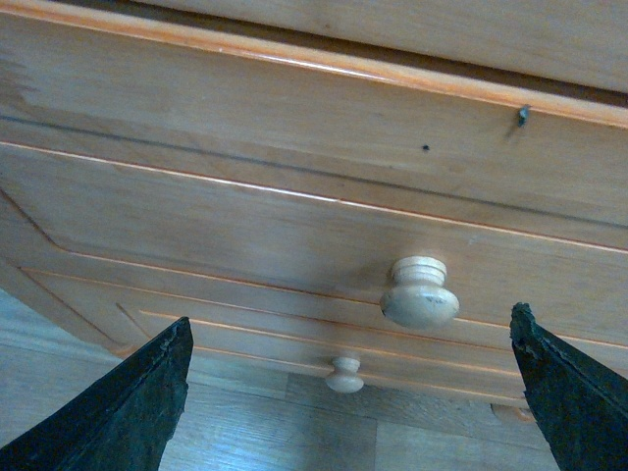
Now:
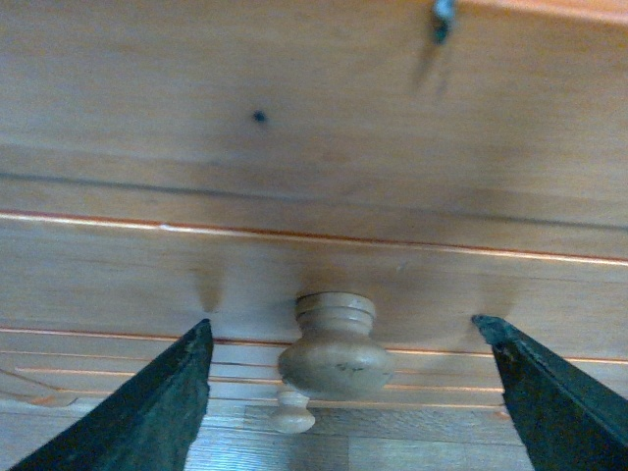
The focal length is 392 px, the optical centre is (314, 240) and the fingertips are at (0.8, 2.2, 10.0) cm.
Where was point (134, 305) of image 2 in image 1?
[282, 259]
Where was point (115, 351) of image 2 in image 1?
[232, 298]
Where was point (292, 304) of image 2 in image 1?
[391, 264]
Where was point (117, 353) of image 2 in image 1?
[233, 301]
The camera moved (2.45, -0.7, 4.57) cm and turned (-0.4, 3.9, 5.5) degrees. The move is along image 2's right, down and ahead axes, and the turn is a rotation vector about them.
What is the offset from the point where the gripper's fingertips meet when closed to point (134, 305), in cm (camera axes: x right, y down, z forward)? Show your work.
Match in image 1: (282, 259)
Lens distortion: small
Corrected for the turn = (282, 259) rotated by (0.4, -3.9, -5.5) degrees = (257, 261)
Disparity in x = 257 - 134 = 123 px
Pixels from centre = 257 - 314 = -57 px
Depth = (focal length · move right - pixels from centre · move ahead) / disparity = (392 · 2.45 - (-57) · 4.57) / 123 = (960.4 - (-260.49)) / 123 = 1220.89 / 123 = 9.9 cm
Right of the camera = (x - centre x) · depth / focal length = (134 - 314) · 9.9 / 392 = -4.5 cm
Down from the camera = (y - centre y) · depth / focal length = (305 - 240) · 9.9 / 392 = 1.6 cm
Offset = (right, down, depth) - fingertips = (-4.5, 1.6, 9.9) - (0.8, 2.2, 10.0) = (-5.3, -0.6, -0.1) cm
Between the fingers? no
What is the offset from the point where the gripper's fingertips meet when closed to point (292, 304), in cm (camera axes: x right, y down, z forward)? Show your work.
Match in image 1: (391, 264)
Lens distortion: small
Corrected for the turn = (391, 264) rotated by (0.4, -3.9, -5.5) degrees = (365, 255)
Disparity in x = 365 - 292 = 73 px
Pixels from centre = 365 - 314 = 51 px
Depth = (focal length · move right - pixels from centre · move ahead) / disparity = (392 · 2.45 - 51 · 4.57) / 73 = (960.4 - 233.07) / 73 = 727.33 / 73 = 10.0 cm
Right of the camera = (x - centre x) · depth / focal length = (292 - 314) · 10.0 / 392 = -0.6 cm
Down from the camera = (y - centre y) · depth / focal length = (304 - 240) · 10.0 / 392 = 1.6 cm
Offset = (right, down, depth) - fingertips = (-0.6, 1.6, 10.0) - (0.8, 2.2, 10.0) = (-1.4, -0.6, 0.0) cm
Between the fingers? yes
